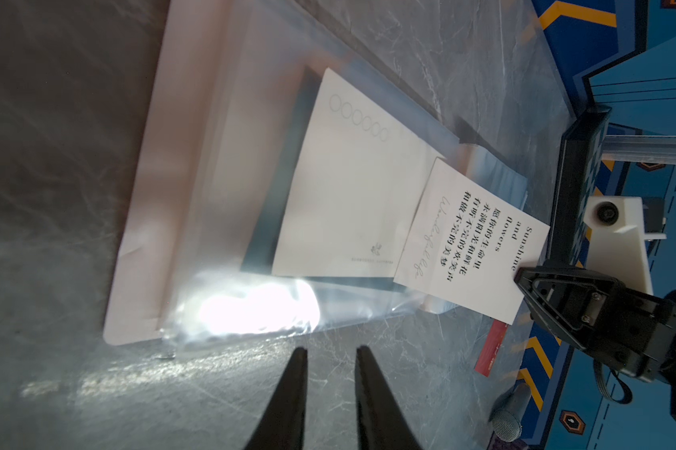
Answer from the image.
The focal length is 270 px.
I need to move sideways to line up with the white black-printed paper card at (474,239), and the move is twelve centimetres right.
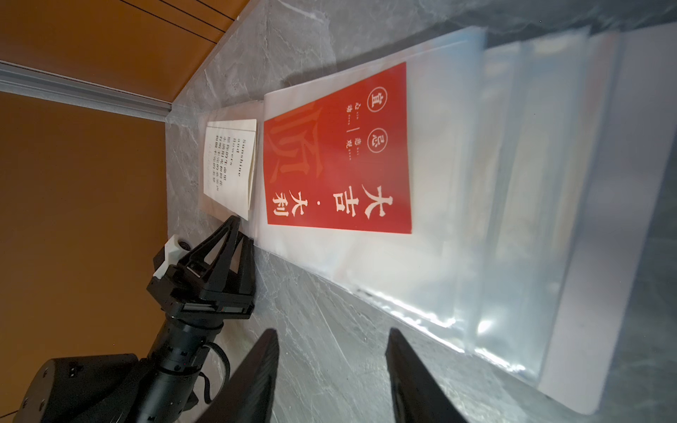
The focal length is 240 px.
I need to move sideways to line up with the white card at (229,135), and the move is fourteen centimetres left.
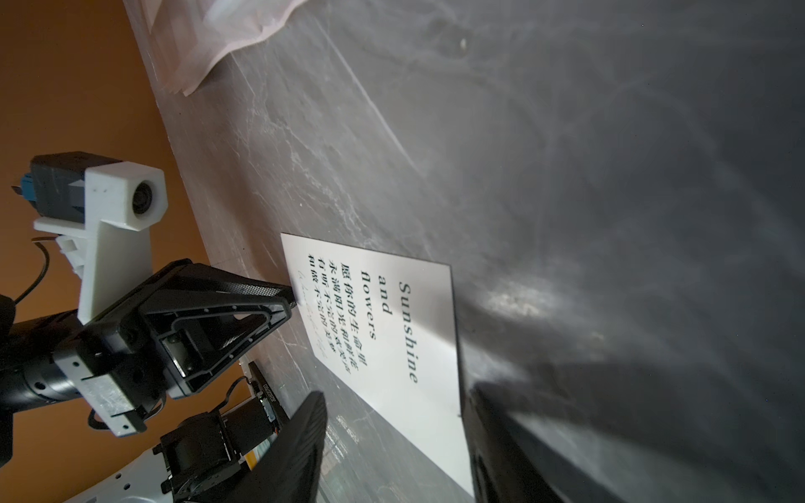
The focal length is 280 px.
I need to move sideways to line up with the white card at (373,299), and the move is one centimetre left.
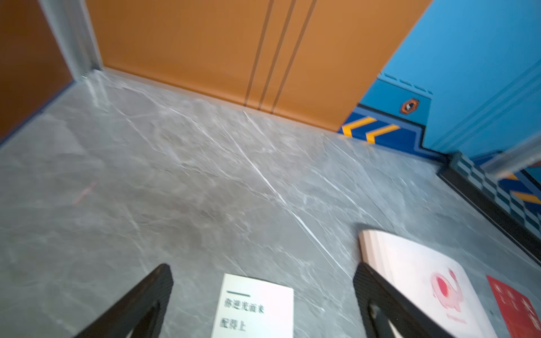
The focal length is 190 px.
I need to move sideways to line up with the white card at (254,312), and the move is one centimetre left.
